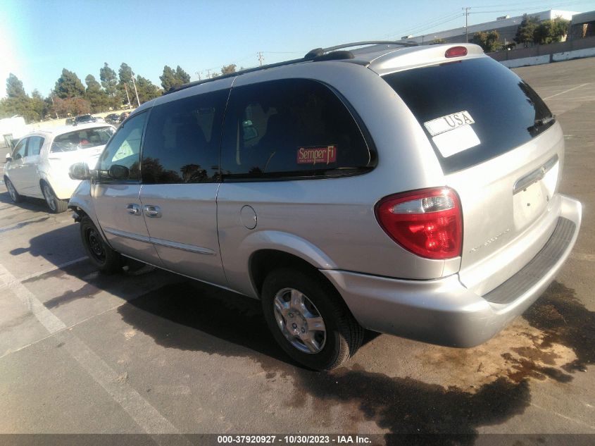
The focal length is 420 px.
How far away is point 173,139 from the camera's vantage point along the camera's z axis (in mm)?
3420

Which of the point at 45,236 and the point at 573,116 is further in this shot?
the point at 573,116

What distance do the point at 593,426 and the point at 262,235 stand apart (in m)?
2.02

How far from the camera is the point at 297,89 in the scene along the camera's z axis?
2506 mm

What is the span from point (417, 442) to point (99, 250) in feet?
14.5

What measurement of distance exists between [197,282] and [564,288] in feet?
11.4

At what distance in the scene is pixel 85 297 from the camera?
15.0ft

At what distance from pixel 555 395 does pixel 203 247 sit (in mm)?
2448

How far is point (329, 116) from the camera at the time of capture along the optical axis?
232 centimetres

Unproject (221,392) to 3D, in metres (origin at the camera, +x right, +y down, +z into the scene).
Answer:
(-0.50, 1.12, 2.75)

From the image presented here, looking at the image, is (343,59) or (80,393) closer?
(343,59)

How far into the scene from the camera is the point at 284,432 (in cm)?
237

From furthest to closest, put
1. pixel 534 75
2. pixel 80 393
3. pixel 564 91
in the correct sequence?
pixel 534 75, pixel 564 91, pixel 80 393

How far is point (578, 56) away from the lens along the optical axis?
44344mm

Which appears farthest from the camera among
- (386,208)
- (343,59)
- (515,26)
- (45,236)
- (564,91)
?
(515,26)

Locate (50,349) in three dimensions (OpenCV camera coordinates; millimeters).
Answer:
(-2129, 1086, 3605)

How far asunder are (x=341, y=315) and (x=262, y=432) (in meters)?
0.80

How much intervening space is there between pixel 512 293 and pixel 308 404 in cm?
134

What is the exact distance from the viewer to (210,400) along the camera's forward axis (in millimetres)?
2695

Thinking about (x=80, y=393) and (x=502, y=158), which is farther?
(x=80, y=393)

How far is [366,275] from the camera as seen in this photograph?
2207mm

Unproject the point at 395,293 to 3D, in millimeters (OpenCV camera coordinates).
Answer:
(498, 358, 2131)

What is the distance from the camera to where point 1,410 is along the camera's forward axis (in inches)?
114
